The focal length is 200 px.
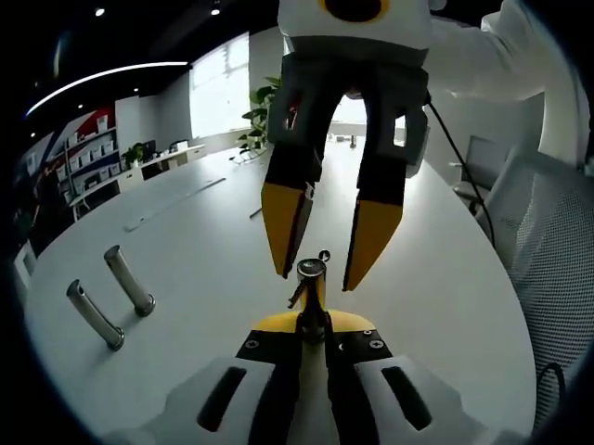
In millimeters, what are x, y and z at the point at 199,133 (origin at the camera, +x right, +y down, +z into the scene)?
(-2235, -1885, 3194)

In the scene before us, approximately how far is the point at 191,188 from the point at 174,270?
33.6 centimetres

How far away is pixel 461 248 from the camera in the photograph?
7.40 inches

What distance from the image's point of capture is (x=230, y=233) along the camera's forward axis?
0.239 metres

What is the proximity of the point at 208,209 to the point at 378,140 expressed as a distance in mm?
308

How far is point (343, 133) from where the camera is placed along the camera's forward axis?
2232 mm

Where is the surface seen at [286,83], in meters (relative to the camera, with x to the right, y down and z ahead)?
(-0.013, -0.078, 0.086)

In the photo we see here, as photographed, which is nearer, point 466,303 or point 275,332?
point 275,332

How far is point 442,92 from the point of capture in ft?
4.883

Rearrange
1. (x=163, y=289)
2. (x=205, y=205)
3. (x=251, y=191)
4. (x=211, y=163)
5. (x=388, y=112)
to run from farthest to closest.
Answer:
(x=211, y=163), (x=251, y=191), (x=205, y=205), (x=163, y=289), (x=388, y=112)

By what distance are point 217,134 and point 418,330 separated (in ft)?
12.565

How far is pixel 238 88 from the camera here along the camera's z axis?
2499mm

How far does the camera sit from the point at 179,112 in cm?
309.5

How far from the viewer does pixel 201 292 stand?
5.91 inches

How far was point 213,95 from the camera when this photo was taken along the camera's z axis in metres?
2.700

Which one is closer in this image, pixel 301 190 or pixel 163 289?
pixel 301 190

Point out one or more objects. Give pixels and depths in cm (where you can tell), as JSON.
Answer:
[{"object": "metal pin", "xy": [311, 286], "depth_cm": 9.2}, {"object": "thin cotter pin", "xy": [322, 256]}]

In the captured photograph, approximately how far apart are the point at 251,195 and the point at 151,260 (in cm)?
21.7
